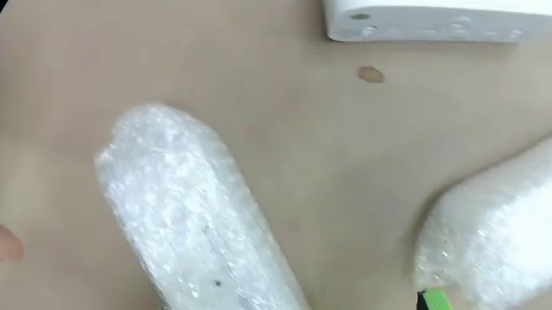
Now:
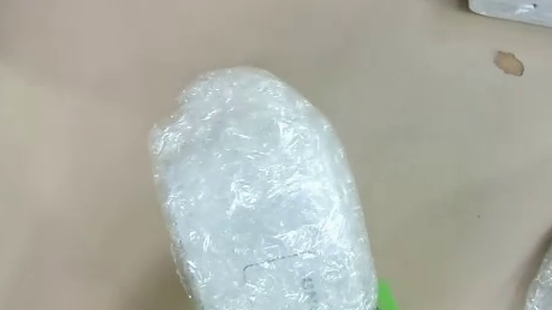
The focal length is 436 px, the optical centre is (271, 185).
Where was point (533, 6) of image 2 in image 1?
[373, 27]
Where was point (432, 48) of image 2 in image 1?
[307, 72]
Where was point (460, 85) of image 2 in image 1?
[332, 96]
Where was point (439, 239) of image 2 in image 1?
[332, 214]
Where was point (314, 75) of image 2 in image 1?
[222, 101]
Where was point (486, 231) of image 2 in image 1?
[370, 204]
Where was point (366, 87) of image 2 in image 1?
[261, 106]
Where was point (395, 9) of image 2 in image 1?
[277, 46]
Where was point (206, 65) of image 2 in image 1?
[146, 102]
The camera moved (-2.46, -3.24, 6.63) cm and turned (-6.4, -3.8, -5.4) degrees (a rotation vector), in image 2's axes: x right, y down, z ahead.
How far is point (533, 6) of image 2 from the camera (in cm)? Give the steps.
Same point in image 1: (373, 27)
Lens distortion: too large to triangulate
Depth by eye: about 13.7 cm
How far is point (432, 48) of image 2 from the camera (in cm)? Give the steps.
Same point in image 1: (307, 72)
Lens distortion: too large to triangulate
Depth by eye: about 17.5 cm
